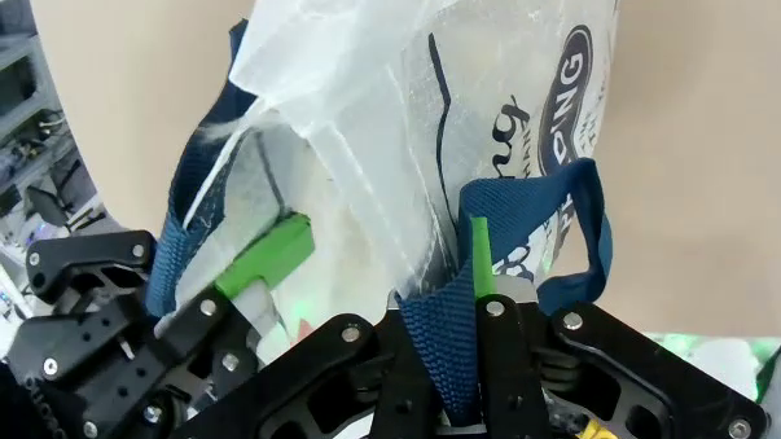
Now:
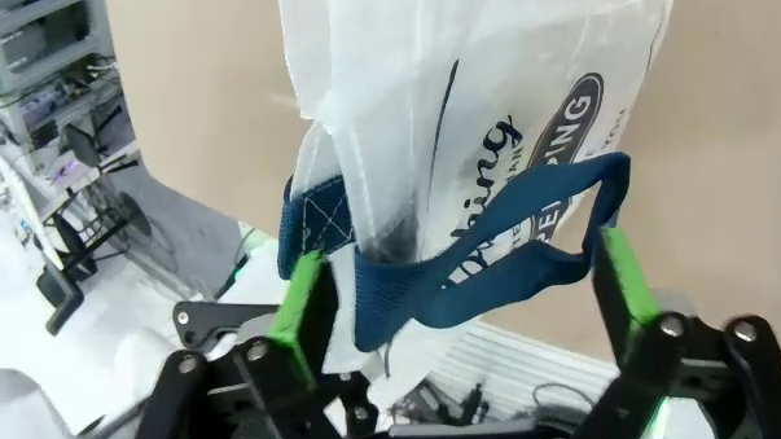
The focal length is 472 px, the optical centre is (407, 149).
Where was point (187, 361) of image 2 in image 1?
on the gripper
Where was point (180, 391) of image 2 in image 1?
on the gripper
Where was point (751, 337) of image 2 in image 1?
on the gripper
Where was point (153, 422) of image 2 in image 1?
on the gripper
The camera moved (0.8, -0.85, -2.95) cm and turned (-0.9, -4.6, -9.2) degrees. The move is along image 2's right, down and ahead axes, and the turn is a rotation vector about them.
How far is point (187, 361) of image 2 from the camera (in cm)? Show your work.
In image 1: it moves with the camera, so can't triangulate
Estimated depth ~ 9.0 cm
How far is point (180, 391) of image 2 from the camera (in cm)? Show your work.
In image 1: it moves with the camera, so can't triangulate
Estimated depth ~ 8.1 cm
